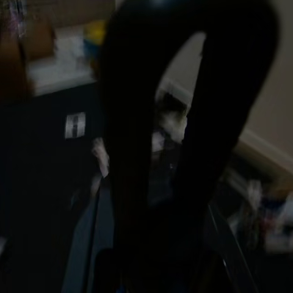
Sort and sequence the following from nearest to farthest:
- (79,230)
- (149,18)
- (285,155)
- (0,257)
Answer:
(149,18)
(79,230)
(0,257)
(285,155)

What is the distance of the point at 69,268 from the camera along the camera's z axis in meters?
0.062

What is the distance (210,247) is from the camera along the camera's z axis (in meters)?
0.068

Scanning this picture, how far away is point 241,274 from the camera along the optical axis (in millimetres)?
66

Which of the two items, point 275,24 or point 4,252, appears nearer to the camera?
point 275,24

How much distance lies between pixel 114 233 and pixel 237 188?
1.025 metres

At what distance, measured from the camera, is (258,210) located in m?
0.912

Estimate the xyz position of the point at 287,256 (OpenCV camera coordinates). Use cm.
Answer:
(45.4, 35.4, 82.3)

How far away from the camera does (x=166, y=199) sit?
0.064m

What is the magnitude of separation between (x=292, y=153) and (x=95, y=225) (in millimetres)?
1068

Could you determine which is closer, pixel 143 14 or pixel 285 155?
pixel 143 14

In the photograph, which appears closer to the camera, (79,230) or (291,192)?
(79,230)

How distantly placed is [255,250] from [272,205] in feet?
0.632

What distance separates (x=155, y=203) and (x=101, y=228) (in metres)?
0.019

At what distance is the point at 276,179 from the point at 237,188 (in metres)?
0.176

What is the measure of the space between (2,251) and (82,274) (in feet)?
2.786

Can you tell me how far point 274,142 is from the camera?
40.18 inches

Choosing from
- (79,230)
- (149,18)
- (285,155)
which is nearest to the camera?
(149,18)

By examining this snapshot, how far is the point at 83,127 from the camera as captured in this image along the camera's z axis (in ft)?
4.095

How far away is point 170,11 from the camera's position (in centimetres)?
3.6

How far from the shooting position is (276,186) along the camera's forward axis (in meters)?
1.032

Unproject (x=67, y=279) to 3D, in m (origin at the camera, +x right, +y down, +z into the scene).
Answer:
(-0.020, 0.033, 0.060)

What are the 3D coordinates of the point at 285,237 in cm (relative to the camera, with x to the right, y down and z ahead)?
(45.7, 29.9, 84.0)
